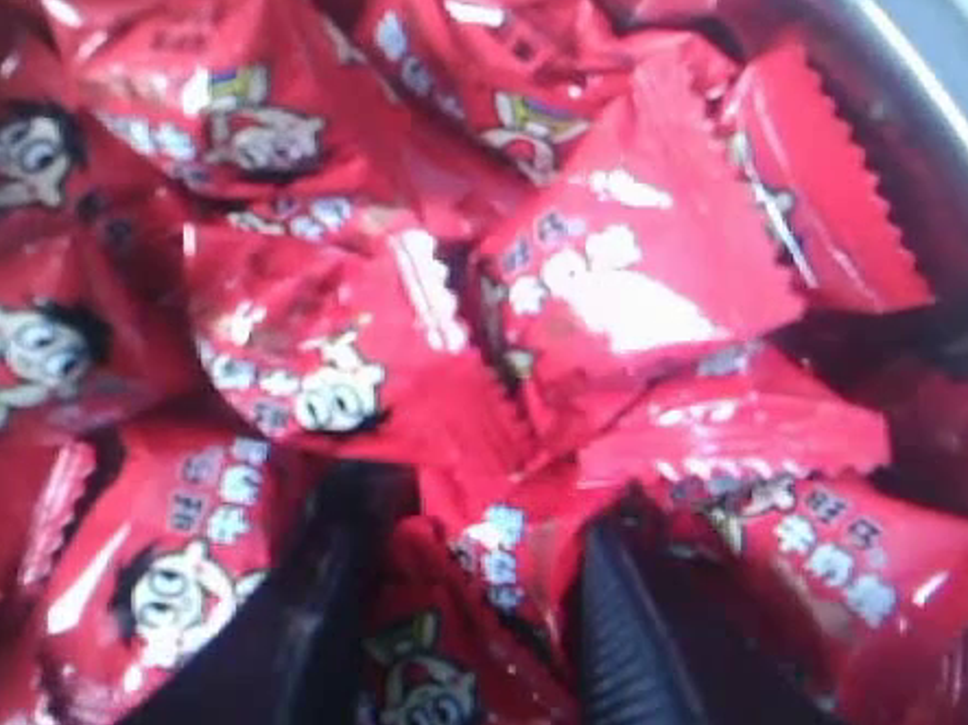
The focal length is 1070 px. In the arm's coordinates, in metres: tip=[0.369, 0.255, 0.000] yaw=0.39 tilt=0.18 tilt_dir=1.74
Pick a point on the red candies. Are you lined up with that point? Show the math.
Red candies: pixel (623, 282)
Going straight down, the gripper lands at: (472, 598)
Gap right in the image ≈ 0.012 m
Gap up in the image ≈ 0.038 m
Image right, in the arm's axes = (cos(yaw), sin(yaw)) = (cos(0.39), sin(0.39)) = (0.925, 0.380)
Image up, in the arm's axes = (-sin(yaw), cos(yaw)) = (-0.380, 0.925)
Move = gap right * image right + gap up * image up = 0.012 * (0.925, 0.380) + 0.038 * (-0.380, 0.925) = (-0.003, 0.040) m
Target = tip + move = (0.369, 0.255) + (-0.003, 0.040) = (0.366, 0.295) m
Distance to move = sqrt((-0.003)^2 + 0.040^2) = 0.040 m
Lined up (within 0.02 m)? 0.040 >= 0.02, so no
